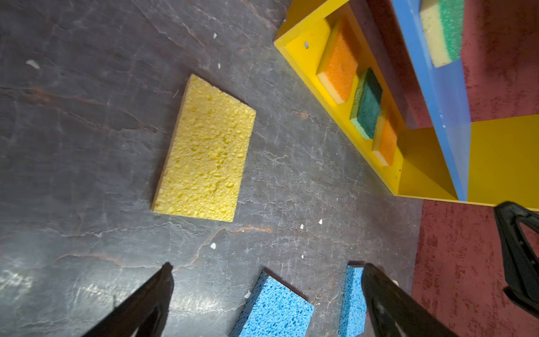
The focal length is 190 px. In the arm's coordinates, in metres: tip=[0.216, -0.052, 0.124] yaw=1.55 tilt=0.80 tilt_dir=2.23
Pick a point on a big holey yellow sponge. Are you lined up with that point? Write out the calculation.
Big holey yellow sponge: pixel (203, 171)
Going straight down, the gripper lands at: (189, 222)
Offset right in the image ≈ 0.008 m
Offset up in the image ≈ 0.048 m
Image right, in the arm's axes = (cos(yaw), sin(yaw)) = (cos(1.55), sin(1.55)) = (0.021, 1.000)
Image up, in the arm's axes = (-sin(yaw), cos(yaw)) = (-1.000, 0.021)
Move = offset right × image right + offset up × image up = 0.008 × (0.021, 1.000) + 0.048 × (-1.000, 0.021) = (-0.048, 0.009) m
Target = tip + move = (0.216, -0.052) + (-0.048, 0.009) = (0.168, -0.043) m
Length of the move = √((-0.048)² + 0.009²) = 0.049 m
Lined up (within 0.02 m)? 0.049 ≥ 0.02, so no
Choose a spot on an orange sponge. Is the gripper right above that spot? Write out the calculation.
Orange sponge: pixel (337, 67)
Going straight down, the gripper lands at: (189, 222)
Offset right in the image ≈ 0.215 m
Offset up in the image ≈ 0.197 m
Image right, in the arm's axes = (cos(yaw), sin(yaw)) = (cos(1.55), sin(1.55)) = (0.021, 1.000)
Image up, in the arm's axes = (-sin(yaw), cos(yaw)) = (-1.000, 0.021)
Move = offset right × image right + offset up × image up = 0.215 × (0.021, 1.000) + 0.197 × (-1.000, 0.021) = (-0.192, 0.219) m
Target = tip + move = (0.216, -0.052) + (-0.192, 0.219) = (0.024, 0.167) m
Length of the move = √((-0.192)² + 0.219²) = 0.291 m
Lined up (within 0.02 m)? 0.291 ≥ 0.02, so no
